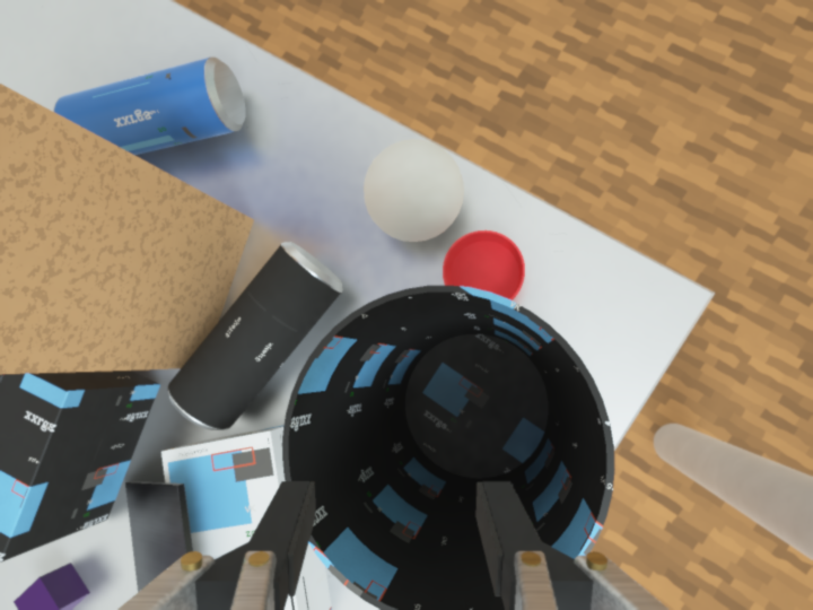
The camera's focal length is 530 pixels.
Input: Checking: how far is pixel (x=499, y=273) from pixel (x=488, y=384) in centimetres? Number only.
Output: 8
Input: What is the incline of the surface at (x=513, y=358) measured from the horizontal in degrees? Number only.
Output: 0
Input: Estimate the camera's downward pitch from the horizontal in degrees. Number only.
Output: 77
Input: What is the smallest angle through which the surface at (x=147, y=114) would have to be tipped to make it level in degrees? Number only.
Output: 34
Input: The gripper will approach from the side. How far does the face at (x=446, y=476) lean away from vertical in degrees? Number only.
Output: 4
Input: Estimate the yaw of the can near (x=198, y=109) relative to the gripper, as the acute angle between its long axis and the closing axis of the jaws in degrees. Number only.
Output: 8
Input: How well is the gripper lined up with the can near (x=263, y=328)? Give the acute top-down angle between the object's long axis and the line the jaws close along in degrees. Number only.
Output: 50
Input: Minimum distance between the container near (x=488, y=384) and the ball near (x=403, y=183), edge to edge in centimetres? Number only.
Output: 6
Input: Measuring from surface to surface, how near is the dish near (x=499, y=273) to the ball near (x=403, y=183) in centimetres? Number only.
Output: 1
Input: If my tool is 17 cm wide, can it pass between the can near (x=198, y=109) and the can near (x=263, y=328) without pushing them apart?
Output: no
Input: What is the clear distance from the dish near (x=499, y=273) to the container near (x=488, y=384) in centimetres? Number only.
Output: 1
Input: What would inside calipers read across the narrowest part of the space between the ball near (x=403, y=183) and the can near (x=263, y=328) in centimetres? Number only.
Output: 5
